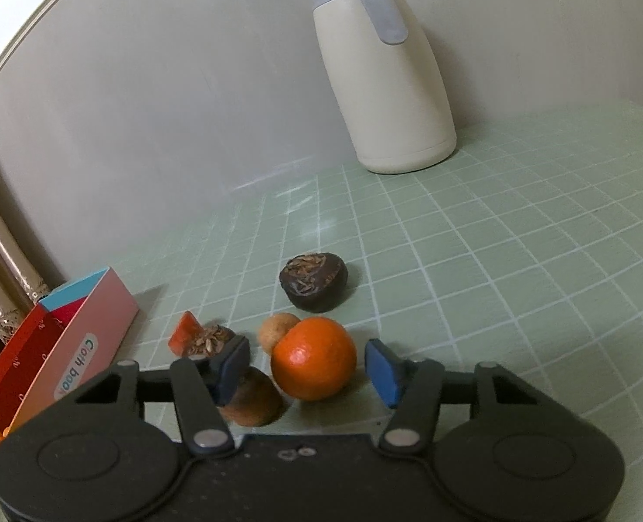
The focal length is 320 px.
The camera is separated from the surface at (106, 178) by 19 inches.
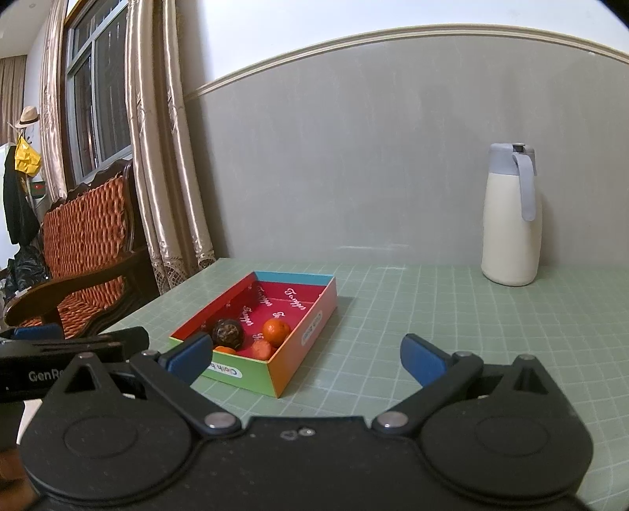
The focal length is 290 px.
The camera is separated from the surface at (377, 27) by 20 inches.
